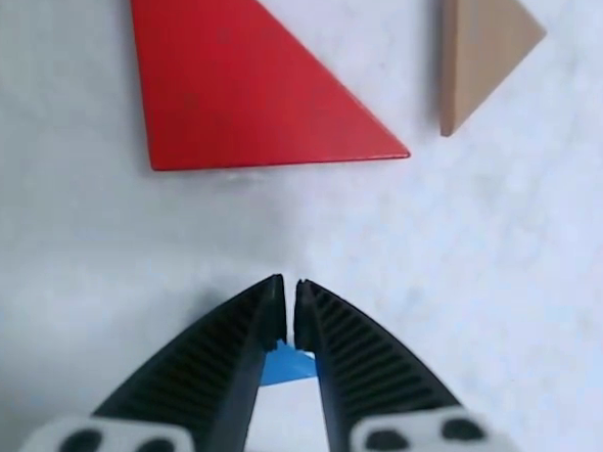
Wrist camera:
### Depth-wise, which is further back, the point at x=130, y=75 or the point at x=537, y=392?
The point at x=537, y=392 is farther.

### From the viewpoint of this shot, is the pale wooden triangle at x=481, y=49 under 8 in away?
Yes.

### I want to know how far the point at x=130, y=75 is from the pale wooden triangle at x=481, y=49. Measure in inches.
I get 3.4 in.

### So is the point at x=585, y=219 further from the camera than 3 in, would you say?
Yes.

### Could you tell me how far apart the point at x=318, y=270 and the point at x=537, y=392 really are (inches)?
The distance is about 3.2 in.

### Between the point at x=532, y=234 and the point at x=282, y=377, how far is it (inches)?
It comes to 3.3 in.

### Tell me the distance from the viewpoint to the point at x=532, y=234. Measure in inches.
Estimated at 5.2 in.

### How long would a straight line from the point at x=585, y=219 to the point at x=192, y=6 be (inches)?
Just about 4.7 in.

